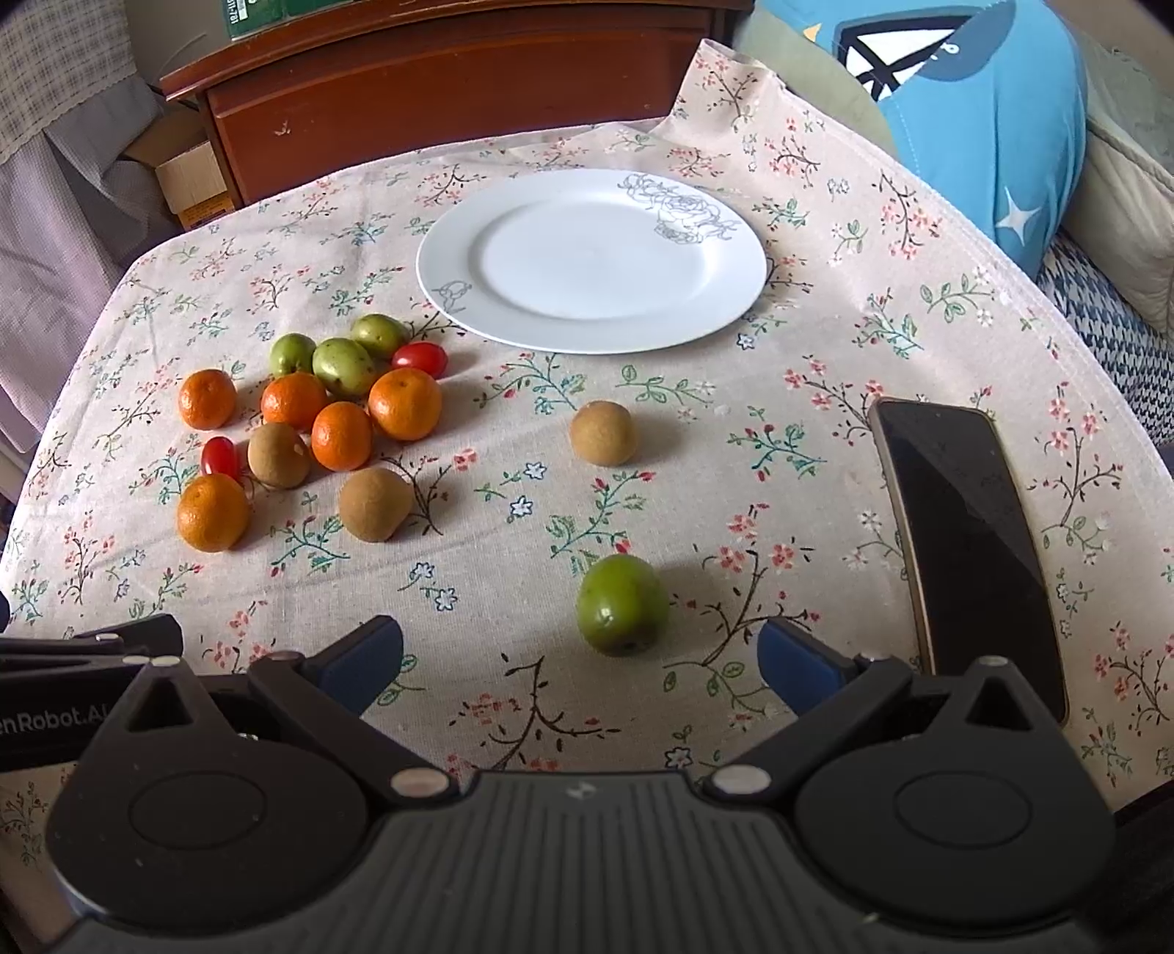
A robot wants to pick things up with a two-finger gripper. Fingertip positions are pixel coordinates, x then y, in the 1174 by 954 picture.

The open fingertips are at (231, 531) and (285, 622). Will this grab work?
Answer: No

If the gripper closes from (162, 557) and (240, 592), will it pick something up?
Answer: No

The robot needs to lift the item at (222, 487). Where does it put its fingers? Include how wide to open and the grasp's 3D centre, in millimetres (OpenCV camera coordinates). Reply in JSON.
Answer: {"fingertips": [[168, 531], [280, 522]], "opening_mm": 68, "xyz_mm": [-159, 15, 205]}

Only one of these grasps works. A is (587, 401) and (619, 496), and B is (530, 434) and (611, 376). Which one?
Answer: A

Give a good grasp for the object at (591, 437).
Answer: [[571, 413], [641, 481]]

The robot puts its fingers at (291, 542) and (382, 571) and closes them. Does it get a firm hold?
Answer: No

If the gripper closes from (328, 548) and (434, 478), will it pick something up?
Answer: Yes

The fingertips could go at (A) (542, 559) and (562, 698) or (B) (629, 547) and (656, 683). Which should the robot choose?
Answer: B

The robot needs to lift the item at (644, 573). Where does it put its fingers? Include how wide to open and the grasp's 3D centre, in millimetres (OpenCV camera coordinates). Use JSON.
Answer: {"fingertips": [[546, 606], [693, 624]], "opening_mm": 51, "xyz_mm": [14, 41, 182]}

